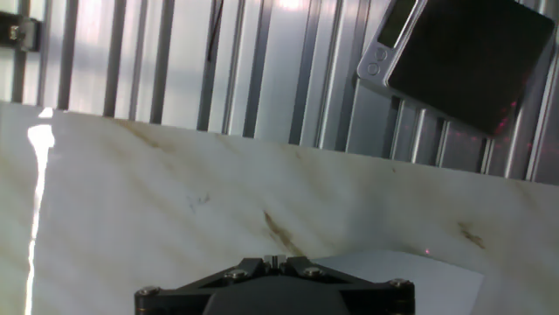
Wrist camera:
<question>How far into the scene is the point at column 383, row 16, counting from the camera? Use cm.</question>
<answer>31.6 centimetres</answer>
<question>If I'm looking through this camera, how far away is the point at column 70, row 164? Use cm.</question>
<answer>34.0 centimetres</answer>
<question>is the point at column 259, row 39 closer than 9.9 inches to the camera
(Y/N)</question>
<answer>N</answer>
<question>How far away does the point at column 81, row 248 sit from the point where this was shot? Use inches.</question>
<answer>13.6 inches</answer>
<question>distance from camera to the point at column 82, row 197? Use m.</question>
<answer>0.342 metres</answer>
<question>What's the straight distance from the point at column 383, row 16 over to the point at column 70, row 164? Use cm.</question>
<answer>28.9 centimetres</answer>
